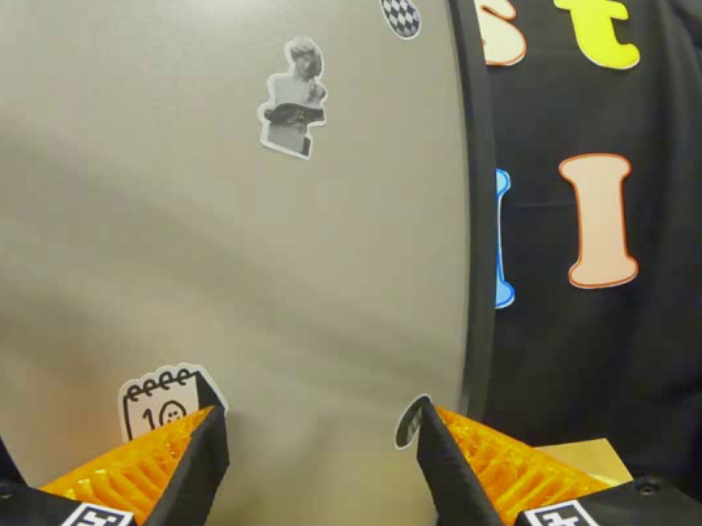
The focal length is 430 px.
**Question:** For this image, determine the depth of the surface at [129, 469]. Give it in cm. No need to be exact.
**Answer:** That's 9 cm.

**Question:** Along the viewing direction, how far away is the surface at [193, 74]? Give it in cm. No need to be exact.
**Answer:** It's about 14 cm away.

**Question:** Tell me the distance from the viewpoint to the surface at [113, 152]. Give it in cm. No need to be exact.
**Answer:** Maybe 12 cm.

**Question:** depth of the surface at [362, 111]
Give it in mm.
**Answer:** Its depth is about 207 mm.

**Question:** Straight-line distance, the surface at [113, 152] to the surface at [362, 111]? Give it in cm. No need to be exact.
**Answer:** Just about 13 cm.

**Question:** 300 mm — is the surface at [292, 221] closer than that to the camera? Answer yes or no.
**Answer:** Yes.

